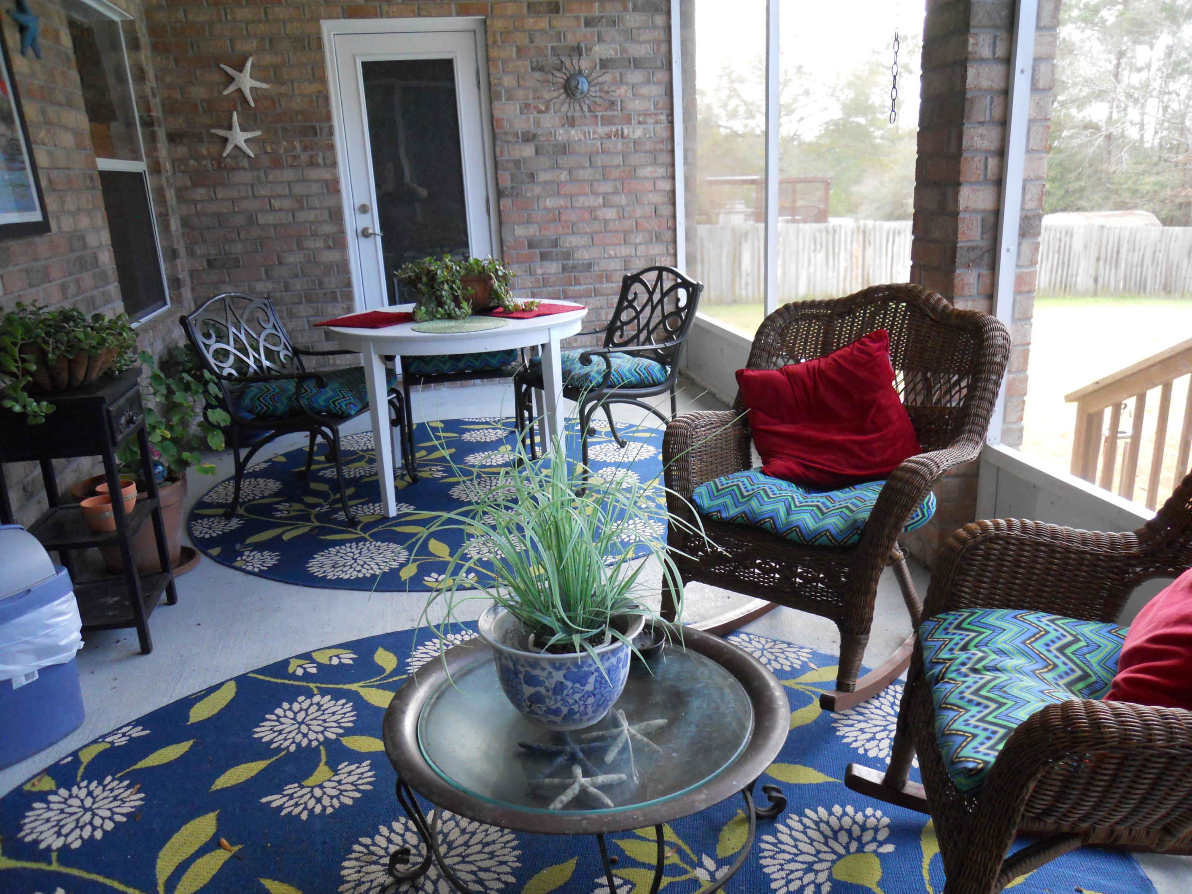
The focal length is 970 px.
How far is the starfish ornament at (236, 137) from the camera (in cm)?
560.4
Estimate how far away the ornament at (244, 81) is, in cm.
554.2
